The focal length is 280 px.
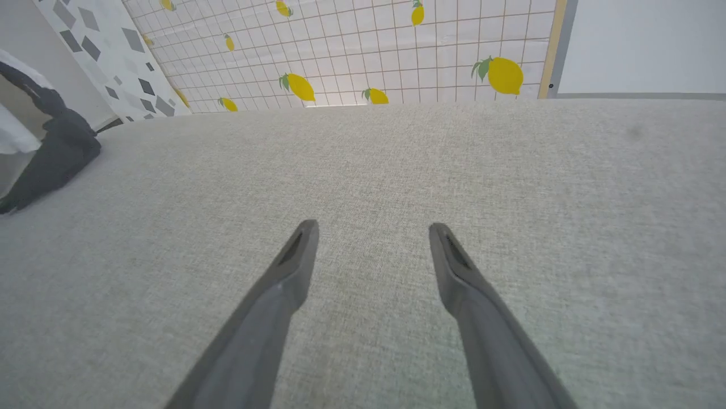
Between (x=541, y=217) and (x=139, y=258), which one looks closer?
(x=541, y=217)

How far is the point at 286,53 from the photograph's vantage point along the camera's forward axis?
842 mm

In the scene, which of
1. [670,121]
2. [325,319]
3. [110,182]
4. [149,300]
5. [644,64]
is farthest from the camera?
[644,64]

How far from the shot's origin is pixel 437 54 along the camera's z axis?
2.300 ft

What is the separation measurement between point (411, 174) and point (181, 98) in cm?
127.4

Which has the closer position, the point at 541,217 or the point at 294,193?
the point at 541,217

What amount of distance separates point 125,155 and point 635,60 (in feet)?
3.764

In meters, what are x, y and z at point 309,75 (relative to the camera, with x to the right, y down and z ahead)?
(-0.164, -0.400, 0.867)

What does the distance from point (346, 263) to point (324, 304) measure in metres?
0.026

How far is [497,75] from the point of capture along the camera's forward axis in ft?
2.245

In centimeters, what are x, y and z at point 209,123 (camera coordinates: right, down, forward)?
(-20.9, -10.9, 37.8)

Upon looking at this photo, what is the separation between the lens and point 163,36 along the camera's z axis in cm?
94.5

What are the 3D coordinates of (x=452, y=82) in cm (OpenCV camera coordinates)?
(23.9, -32.0, 73.5)

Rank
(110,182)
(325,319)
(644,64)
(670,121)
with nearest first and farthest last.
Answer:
(325,319) < (670,121) < (110,182) < (644,64)

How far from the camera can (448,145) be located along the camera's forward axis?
229mm

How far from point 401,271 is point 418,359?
4.2cm

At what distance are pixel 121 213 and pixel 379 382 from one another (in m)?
0.264

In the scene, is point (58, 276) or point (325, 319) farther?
point (58, 276)

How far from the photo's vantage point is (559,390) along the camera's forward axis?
52 millimetres

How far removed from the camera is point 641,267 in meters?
0.122

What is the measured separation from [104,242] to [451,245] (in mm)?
262

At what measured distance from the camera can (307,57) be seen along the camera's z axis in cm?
82.9

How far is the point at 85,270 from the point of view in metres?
0.192
